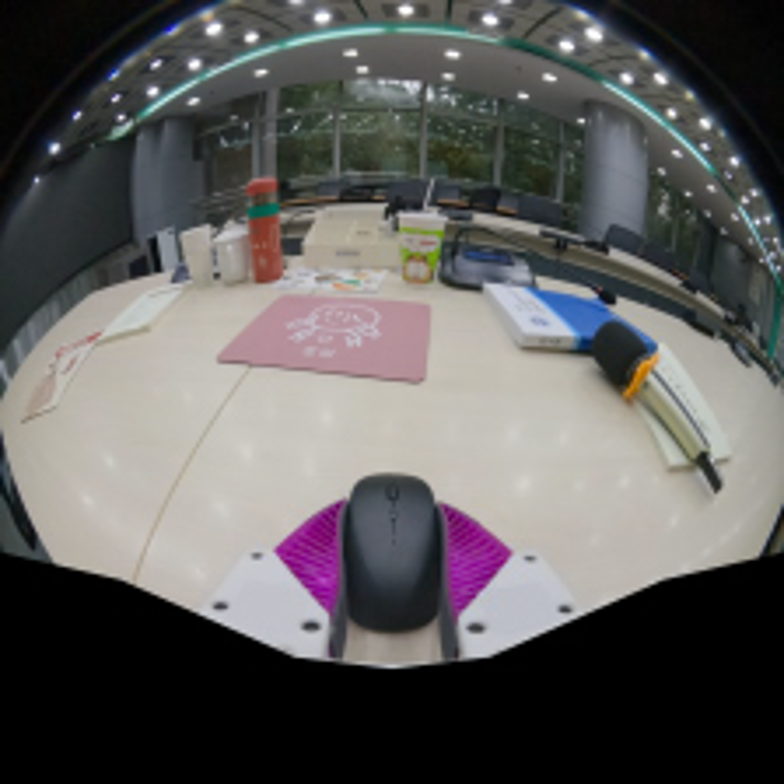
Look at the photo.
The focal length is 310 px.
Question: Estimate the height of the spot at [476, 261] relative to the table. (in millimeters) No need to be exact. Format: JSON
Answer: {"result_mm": 43}

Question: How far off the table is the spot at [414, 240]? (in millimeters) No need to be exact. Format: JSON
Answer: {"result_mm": 93}

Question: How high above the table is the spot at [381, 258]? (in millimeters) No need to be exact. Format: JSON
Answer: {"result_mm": 25}

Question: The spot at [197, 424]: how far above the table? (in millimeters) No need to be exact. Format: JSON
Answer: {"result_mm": 0}

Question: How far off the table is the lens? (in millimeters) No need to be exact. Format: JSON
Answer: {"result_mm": 191}

